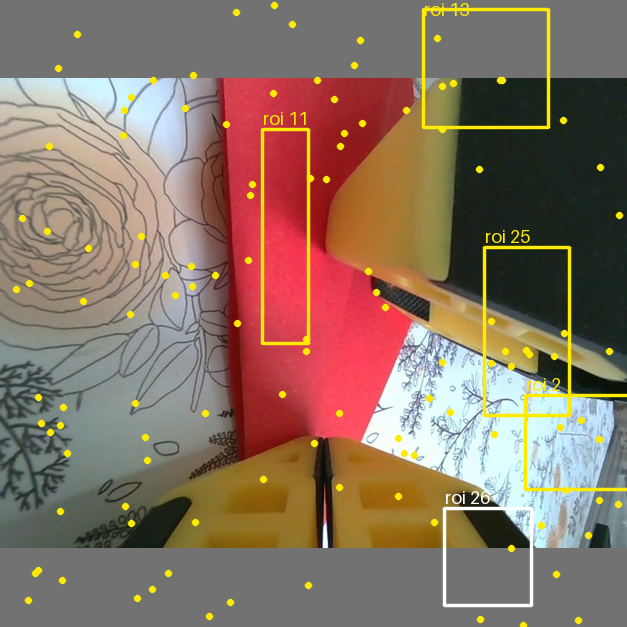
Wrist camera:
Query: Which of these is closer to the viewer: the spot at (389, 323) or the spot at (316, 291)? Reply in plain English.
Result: Of the spot at (389, 323) and the spot at (316, 291), the camera is closer to the spot at (316, 291).
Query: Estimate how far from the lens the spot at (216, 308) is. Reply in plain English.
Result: The spot at (216, 308) appears at a camera distance of 3 inches.
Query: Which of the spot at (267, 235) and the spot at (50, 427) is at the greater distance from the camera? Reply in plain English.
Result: When the spot at (267, 235) and the spot at (50, 427) are compared by camera distance, the farther is the spot at (267, 235).
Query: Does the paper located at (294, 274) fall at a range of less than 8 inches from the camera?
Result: yep
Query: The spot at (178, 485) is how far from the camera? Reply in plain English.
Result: Looking through the camera, the spot at (178, 485) is about 3 inches away.
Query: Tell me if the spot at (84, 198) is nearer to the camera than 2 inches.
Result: nope
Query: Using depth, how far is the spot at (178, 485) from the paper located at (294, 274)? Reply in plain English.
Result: The spot at (178, 485) and the paper located at (294, 274) sit about 2 inches from each other.
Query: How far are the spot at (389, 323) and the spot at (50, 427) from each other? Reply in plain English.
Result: The 3D distance between the spot at (389, 323) and the spot at (50, 427) comes to 4 inches.
